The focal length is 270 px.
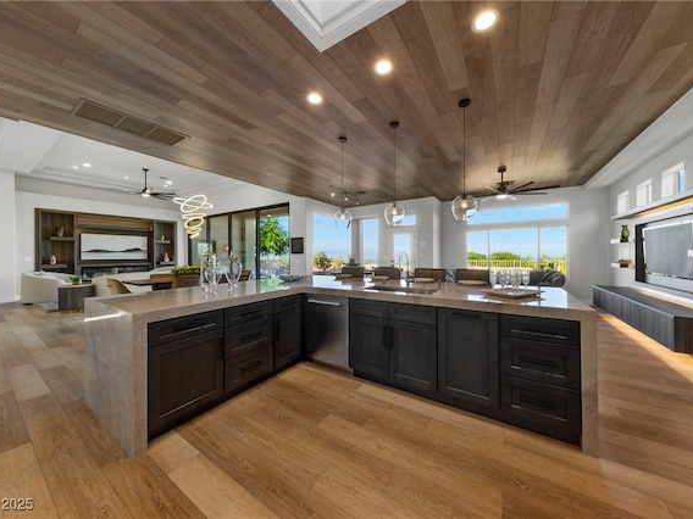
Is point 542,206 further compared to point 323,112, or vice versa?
point 542,206

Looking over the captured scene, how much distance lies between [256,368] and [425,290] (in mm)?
1764

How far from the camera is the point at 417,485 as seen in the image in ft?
4.78

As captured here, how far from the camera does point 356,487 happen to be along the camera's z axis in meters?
1.46

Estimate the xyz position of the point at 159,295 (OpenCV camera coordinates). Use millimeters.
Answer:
(-1675, 324, 2449)

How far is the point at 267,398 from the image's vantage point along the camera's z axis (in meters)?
2.37

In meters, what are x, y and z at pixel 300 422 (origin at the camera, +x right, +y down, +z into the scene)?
(-0.34, 1.24, 2.03)

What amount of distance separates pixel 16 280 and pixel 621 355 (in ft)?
40.4

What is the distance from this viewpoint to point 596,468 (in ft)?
4.99

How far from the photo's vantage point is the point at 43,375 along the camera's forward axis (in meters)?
2.81

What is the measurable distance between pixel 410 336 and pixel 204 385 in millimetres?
1727

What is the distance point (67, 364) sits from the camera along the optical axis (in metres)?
3.08

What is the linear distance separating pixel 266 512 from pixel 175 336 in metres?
1.23

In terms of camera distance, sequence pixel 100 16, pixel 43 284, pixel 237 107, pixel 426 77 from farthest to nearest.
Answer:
pixel 43 284, pixel 237 107, pixel 426 77, pixel 100 16

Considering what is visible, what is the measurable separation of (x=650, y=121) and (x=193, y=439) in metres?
5.74

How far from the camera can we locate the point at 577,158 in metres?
4.45

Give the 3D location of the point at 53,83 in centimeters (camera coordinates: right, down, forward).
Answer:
(-253, -152, 239)

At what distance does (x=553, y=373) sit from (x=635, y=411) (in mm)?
1070

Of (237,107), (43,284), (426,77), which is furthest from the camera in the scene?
(43,284)

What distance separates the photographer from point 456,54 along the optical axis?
2045mm

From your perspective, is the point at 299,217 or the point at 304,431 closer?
the point at 304,431

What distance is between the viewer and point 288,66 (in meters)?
2.19

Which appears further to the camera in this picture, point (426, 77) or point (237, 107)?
point (237, 107)
